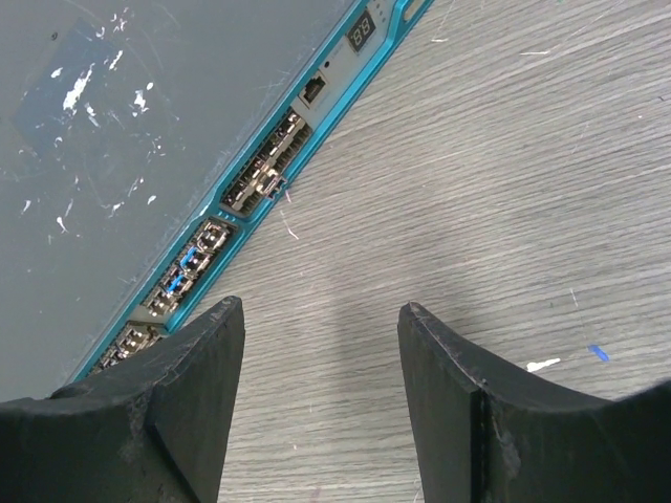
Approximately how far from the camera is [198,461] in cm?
9.8

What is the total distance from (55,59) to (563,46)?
0.965 feet

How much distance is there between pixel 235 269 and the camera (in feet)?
0.821

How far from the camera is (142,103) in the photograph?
0.802 feet

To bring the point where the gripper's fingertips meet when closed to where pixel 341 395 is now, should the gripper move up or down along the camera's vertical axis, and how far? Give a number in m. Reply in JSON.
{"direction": "down", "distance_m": 0.048}

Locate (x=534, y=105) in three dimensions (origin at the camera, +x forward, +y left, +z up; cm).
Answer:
(20.8, -9.1, 6.7)

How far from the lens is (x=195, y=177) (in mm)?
218

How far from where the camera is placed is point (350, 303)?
22.1 cm

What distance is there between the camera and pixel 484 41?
0.734 ft

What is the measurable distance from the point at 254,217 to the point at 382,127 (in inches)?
3.25

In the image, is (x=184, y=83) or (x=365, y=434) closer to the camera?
(x=365, y=434)

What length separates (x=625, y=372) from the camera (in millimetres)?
174

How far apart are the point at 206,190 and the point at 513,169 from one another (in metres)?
0.142

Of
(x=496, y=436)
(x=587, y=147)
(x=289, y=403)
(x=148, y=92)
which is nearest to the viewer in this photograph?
(x=496, y=436)

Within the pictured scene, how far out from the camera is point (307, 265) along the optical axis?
234mm

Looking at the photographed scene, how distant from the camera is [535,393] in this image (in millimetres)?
74

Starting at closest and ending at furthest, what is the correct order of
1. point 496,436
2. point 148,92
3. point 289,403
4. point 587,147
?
point 496,436 < point 587,147 < point 289,403 < point 148,92

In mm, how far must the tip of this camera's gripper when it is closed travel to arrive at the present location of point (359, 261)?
78

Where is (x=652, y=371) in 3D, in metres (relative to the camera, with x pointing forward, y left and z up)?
(0.170, -0.120, -0.045)

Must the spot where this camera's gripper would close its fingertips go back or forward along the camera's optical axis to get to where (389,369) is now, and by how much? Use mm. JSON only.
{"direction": "forward", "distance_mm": 58}

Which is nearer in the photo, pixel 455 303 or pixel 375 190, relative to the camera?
pixel 455 303

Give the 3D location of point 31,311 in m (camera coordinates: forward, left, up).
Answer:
(0.243, 0.166, -0.033)

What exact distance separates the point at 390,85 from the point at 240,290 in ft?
0.443

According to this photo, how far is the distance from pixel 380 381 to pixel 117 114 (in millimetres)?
201

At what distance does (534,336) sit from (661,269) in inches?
2.12

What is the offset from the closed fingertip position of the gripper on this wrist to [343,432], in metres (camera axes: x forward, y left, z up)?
(0.060, -0.009, -0.064)

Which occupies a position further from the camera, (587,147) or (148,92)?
(148,92)
